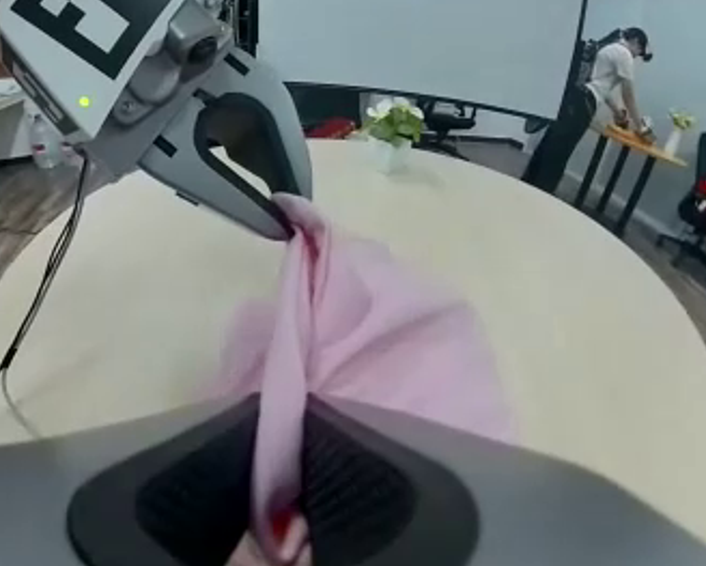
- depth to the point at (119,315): 27.1 cm.
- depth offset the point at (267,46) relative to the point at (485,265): 55.6 cm.
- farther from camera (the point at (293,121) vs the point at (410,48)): The point at (410,48).
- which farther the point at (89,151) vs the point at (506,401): The point at (506,401).
